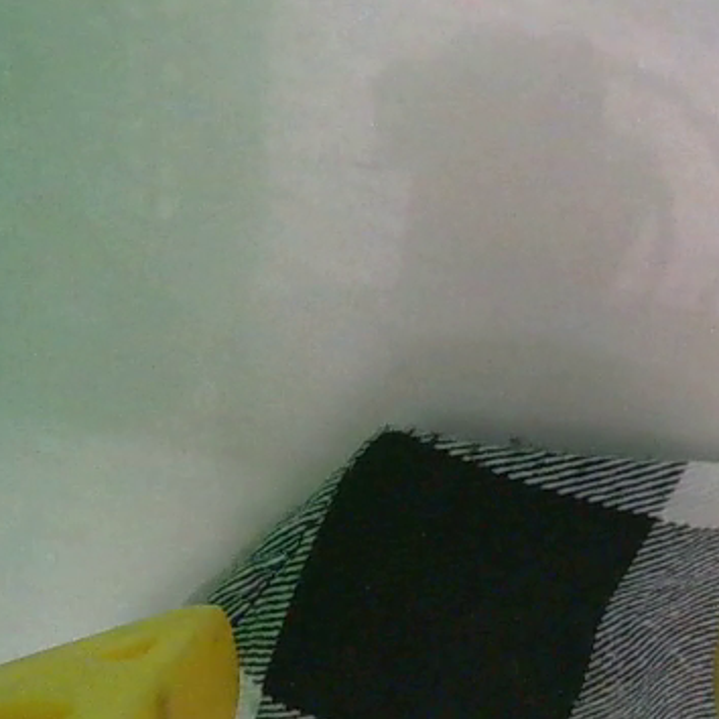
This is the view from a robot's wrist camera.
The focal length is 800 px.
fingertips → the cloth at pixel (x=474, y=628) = 1.1 cm.
